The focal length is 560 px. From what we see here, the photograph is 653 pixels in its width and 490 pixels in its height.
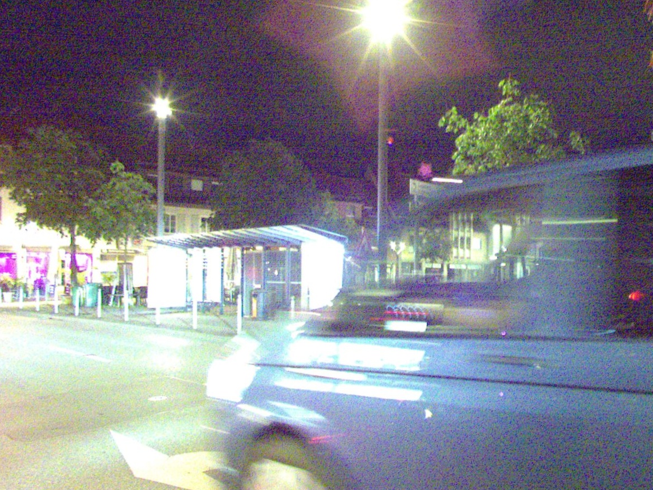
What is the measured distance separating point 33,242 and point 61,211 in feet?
40.2

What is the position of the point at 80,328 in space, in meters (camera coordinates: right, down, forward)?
(-7.06, 2.38, 17.03)

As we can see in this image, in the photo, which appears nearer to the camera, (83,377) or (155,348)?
(83,377)

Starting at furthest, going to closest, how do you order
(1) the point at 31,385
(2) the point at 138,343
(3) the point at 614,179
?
(2) the point at 138,343, (1) the point at 31,385, (3) the point at 614,179

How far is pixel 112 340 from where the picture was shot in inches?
526

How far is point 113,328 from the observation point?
16.9 m

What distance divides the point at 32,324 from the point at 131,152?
26929mm

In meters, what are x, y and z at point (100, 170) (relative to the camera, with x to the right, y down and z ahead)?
(-11.57, -3.69, 30.63)

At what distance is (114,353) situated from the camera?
11.0 m

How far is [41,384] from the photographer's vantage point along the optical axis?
7.93 metres

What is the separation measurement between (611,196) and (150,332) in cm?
1452

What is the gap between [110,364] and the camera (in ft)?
30.9

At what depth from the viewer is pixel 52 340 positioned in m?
13.4

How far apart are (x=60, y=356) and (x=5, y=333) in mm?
6029

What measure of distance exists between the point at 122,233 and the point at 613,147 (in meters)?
24.2

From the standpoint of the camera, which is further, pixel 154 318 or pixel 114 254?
pixel 114 254

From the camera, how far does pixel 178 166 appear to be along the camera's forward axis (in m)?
44.1

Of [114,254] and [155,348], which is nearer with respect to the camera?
[155,348]

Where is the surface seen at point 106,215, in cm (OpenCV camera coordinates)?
(-892, -112, 2414)

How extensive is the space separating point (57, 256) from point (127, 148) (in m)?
11.2

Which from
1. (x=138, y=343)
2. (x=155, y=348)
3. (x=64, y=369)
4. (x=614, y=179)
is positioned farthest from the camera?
(x=138, y=343)

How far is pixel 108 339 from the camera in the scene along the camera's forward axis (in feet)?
44.9

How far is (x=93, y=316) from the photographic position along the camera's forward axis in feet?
69.6
